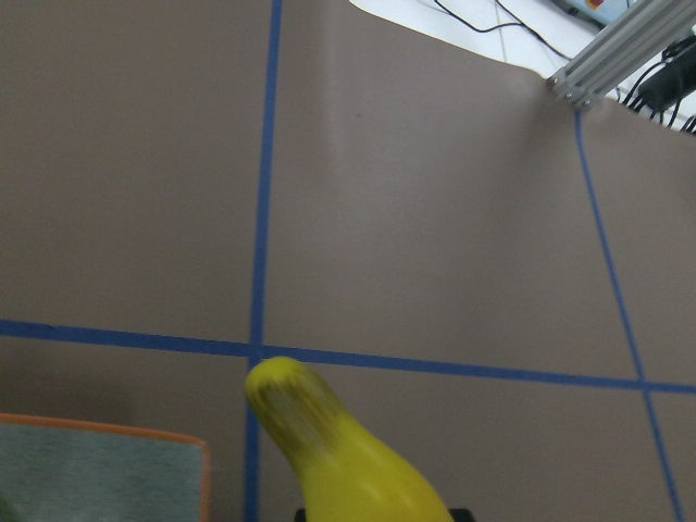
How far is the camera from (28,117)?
36.7 centimetres

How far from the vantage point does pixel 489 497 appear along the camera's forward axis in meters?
0.41

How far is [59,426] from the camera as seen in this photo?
0.26 m

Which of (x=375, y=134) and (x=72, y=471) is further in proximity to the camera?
(x=375, y=134)

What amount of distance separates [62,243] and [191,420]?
151 millimetres

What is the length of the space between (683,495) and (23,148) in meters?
0.66

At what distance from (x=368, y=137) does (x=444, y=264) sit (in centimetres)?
14.6

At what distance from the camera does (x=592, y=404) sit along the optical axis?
0.50 metres

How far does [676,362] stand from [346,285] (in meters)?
0.41

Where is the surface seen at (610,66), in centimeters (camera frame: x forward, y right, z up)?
(59.5, 31.1, 23.2)

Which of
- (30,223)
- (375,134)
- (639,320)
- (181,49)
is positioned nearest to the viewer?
(30,223)

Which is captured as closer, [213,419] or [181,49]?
[213,419]

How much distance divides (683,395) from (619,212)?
225mm

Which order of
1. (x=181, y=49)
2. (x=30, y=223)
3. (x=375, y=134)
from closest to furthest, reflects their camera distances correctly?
1. (x=30, y=223)
2. (x=181, y=49)
3. (x=375, y=134)

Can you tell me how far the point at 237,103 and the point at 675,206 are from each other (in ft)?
1.99

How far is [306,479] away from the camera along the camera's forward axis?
15.3 centimetres

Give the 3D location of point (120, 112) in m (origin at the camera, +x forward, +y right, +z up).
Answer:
(0.398, -0.180, 0.119)

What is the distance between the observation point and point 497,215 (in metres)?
0.54

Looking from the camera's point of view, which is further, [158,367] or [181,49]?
[181,49]

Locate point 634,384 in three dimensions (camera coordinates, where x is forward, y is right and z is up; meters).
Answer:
(0.531, 0.302, -0.128)

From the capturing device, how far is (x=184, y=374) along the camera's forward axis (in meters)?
0.35

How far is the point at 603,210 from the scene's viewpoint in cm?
61.9

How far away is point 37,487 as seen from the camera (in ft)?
0.83
